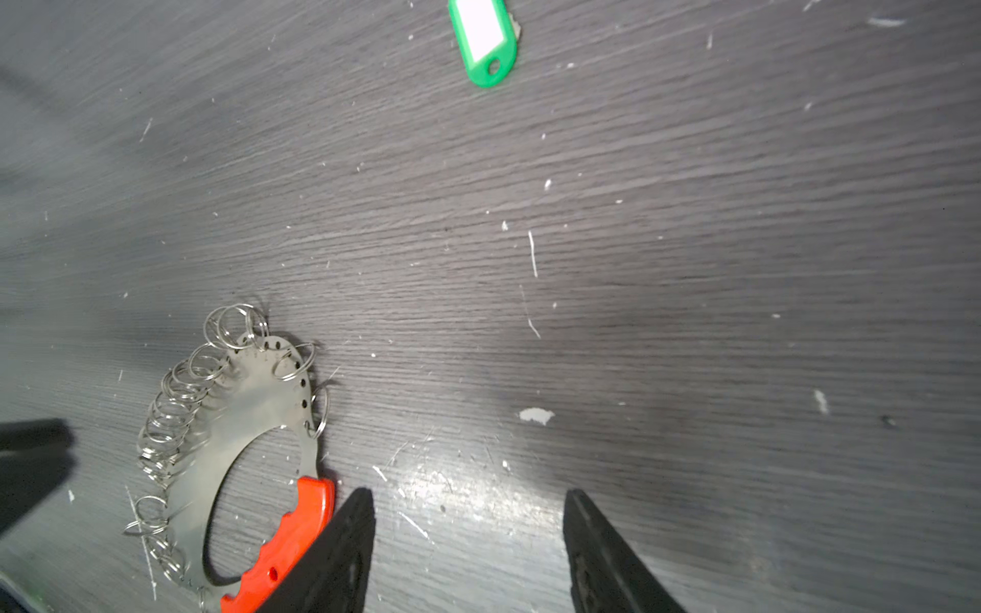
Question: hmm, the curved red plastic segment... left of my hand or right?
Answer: Left, no doubt.

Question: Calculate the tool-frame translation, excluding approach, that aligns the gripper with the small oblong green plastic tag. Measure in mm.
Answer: 8 mm right and 123 mm up, then it's aligned.

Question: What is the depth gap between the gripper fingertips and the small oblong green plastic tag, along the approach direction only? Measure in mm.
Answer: 111 mm in the pointing direction.

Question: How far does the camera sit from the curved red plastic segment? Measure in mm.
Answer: Close to 168 mm.

